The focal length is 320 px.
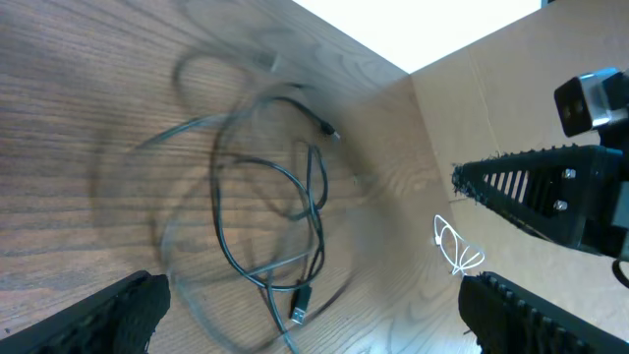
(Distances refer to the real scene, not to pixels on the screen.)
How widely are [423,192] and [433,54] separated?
41.0 centimetres

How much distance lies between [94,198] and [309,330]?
0.24 metres

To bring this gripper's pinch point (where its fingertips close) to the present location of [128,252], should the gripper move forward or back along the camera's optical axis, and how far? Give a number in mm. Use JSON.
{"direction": "forward", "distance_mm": 128}

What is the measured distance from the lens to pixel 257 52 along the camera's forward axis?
409mm

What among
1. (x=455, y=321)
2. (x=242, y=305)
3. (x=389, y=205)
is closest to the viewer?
(x=242, y=305)

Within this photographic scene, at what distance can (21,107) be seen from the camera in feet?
0.65

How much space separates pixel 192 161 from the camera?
0.29 meters

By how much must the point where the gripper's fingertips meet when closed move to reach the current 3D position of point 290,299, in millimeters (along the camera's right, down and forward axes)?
(-27, 93, 238)

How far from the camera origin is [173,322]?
0.23m

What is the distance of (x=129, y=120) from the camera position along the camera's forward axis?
250 millimetres

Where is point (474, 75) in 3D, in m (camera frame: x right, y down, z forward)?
(0.438, -0.285, 0.883)

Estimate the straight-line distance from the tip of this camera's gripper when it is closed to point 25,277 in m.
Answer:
0.18

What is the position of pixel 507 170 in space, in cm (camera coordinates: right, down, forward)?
(13.3, -0.5, 22.0)

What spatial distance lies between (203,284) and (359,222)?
280 mm

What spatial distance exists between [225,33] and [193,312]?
0.30 m

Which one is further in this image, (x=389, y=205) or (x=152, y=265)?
(x=389, y=205)

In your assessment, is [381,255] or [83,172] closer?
[83,172]

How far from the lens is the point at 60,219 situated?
0.20 meters

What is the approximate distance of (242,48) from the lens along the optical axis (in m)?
0.39

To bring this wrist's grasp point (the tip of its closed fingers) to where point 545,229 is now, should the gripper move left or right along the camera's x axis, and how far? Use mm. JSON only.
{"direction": "right", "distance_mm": 149}

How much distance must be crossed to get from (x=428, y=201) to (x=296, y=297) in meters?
0.55

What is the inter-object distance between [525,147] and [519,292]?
2.967ft

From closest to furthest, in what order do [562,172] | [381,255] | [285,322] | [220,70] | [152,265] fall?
[562,172] < [152,265] < [285,322] < [220,70] < [381,255]

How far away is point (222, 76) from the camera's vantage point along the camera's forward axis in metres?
0.35

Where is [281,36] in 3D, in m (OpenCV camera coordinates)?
(-0.051, -0.206, 0.465)

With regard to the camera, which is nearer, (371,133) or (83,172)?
(83,172)

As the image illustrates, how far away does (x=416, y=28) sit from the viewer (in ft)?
2.40
